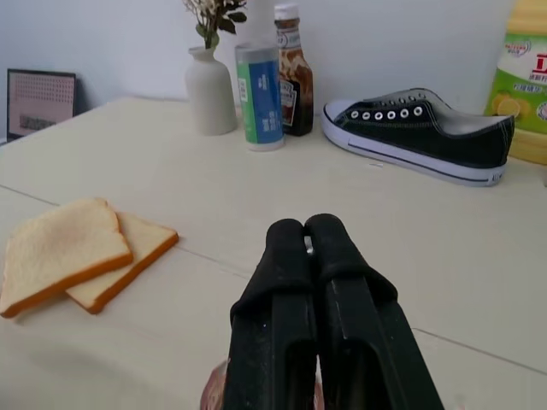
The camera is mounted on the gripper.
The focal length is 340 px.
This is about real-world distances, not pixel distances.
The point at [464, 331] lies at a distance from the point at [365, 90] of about 41.9 centimeters.
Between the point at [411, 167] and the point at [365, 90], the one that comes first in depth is the point at [411, 167].
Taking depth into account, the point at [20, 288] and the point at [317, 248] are 30.7 centimeters apart.
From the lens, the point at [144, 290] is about 30.0 centimeters away.
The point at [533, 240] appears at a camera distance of 31.3 centimeters.
